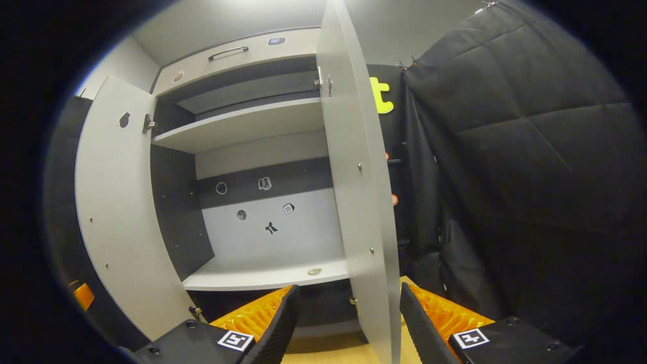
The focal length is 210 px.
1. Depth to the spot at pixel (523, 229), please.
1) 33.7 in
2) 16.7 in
2) 16.7 in
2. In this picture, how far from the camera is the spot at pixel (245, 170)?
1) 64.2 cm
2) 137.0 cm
1) 64.2 cm
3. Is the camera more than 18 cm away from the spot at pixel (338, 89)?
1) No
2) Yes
2) Yes
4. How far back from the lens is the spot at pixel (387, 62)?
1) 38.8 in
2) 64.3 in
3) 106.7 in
1) 38.8 in
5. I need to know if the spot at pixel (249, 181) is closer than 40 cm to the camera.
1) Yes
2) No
2) No
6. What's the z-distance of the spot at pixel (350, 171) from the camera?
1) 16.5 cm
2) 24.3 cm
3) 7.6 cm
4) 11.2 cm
2) 24.3 cm
